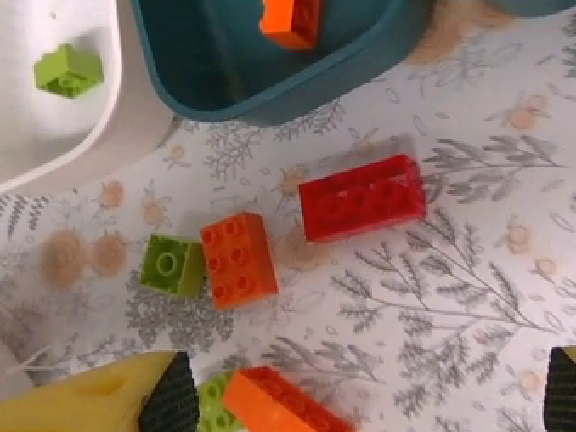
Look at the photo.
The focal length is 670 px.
Euclidean distance to the gripper's fingertips: which is larger, that of the green stub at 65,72 or that of the green brick at 172,271? Name the object.

green stub

If you had to move the orange brick at 235,242 by hand to line it up with the gripper, which sideways direction in the image would you move it?

right

If the orange brick at 235,242 is your reference, is the green stub up or down in this image?

up

